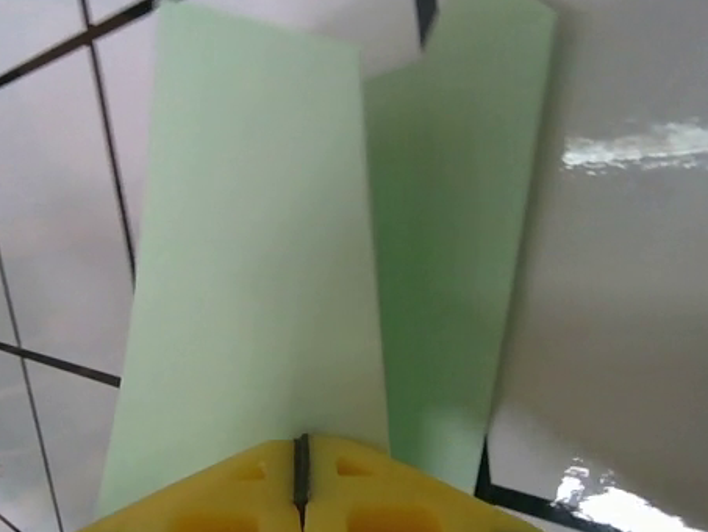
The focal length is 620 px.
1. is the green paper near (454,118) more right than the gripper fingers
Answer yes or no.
yes
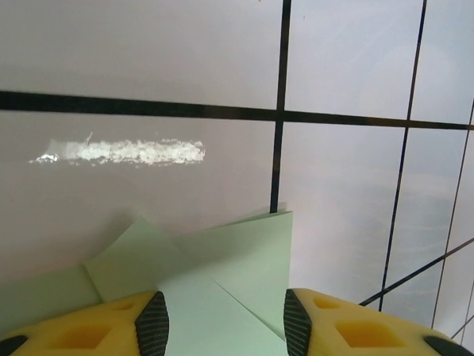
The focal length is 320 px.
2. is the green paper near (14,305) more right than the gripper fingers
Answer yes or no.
no
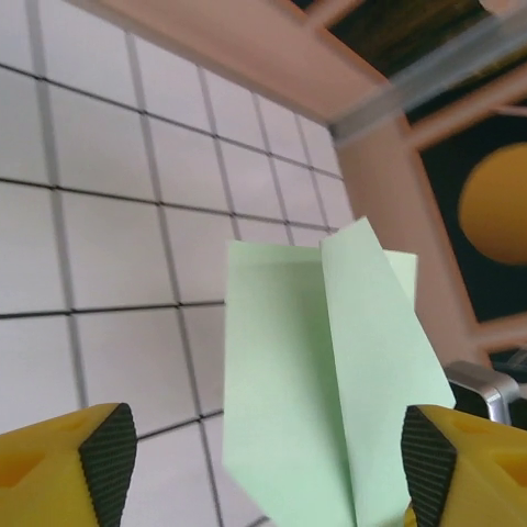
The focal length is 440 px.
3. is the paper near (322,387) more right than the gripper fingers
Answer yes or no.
yes
